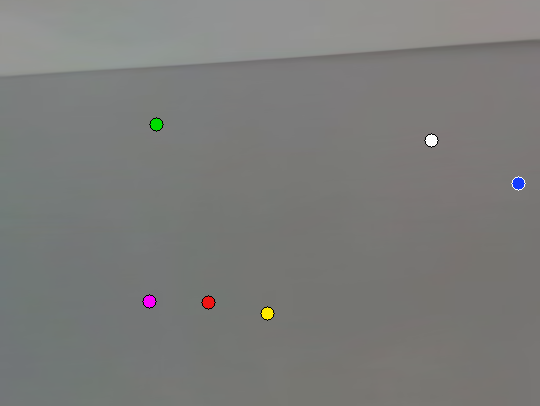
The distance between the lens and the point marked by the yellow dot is 385 mm.
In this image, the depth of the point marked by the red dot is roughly 390 mm.
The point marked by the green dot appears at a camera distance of 439 mm.
